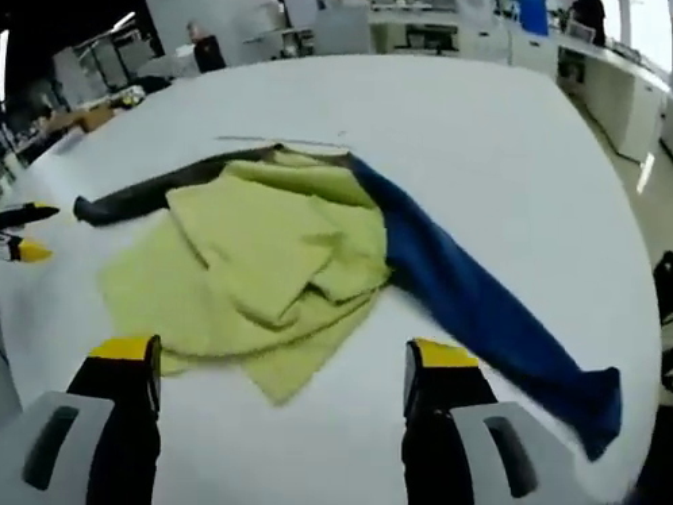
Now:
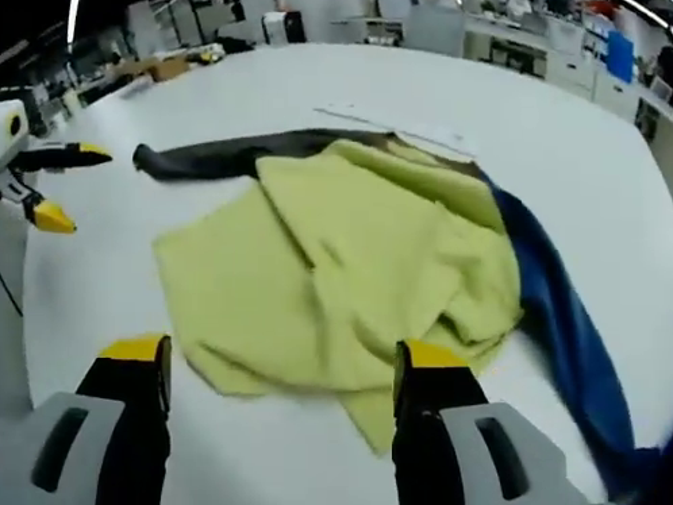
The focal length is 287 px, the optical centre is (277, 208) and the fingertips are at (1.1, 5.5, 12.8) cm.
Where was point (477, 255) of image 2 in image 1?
[344, 231]
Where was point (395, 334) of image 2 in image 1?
[270, 305]
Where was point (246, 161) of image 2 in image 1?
[161, 196]
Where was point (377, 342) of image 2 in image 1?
[257, 314]
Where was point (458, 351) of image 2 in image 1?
[332, 312]
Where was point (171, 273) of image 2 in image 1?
[111, 296]
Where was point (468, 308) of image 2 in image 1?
[335, 275]
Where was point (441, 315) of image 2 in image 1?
[307, 284]
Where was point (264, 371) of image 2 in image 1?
[183, 352]
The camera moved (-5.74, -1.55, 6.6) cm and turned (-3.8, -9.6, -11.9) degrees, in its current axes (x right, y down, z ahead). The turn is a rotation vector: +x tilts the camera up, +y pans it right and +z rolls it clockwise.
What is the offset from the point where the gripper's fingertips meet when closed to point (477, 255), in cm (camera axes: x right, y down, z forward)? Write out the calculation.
Same point in image 1: (344, 231)
Lens distortion: too large to triangulate
Depth by eye ≈ 18.1 cm
Right of the camera ≈ 15.5 cm
Down from the camera ≈ 3.6 cm
Offset = (right, down, depth) − fingertips = (15.5, 3.6, 18.1) − (1.1, 5.5, 12.8) = (14.4, -1.9, 5.3) cm
Would the fingertips close on that exact spot? no
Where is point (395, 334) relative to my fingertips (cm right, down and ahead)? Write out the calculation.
Same point in image 1: (270, 305)
Lens distortion: too large to triangulate
Depth by eye ≈ 15.2 cm
Right of the camera ≈ 7.2 cm
Down from the camera ≈ 7.6 cm
Offset = (right, down, depth) − fingertips = (7.2, 7.6, 15.2) − (1.1, 5.5, 12.8) = (6.1, 2.1, 2.4) cm
Would the fingertips close on that exact spot? no
